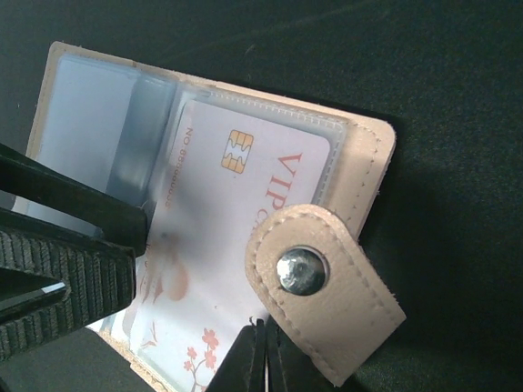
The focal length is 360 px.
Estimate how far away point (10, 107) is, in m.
0.193
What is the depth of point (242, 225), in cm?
10.2
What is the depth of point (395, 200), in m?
0.085
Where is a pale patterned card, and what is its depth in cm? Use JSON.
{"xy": [236, 167], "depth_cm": 10.4}
